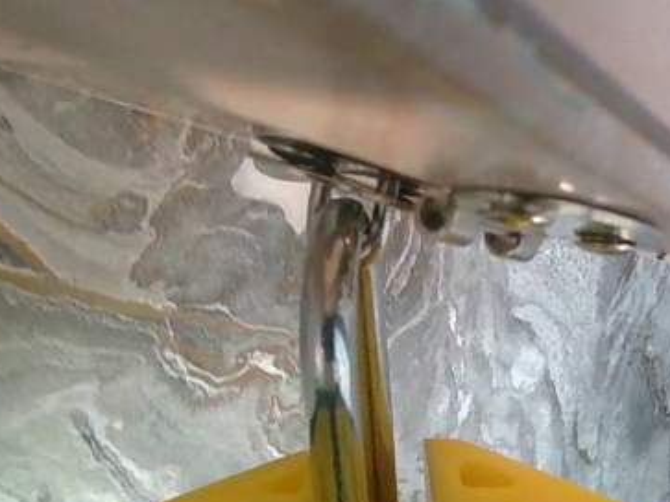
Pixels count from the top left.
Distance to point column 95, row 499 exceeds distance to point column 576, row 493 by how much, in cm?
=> 5 centimetres.
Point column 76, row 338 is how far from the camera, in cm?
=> 11 centimetres.
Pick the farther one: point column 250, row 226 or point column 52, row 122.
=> Point column 250, row 226.
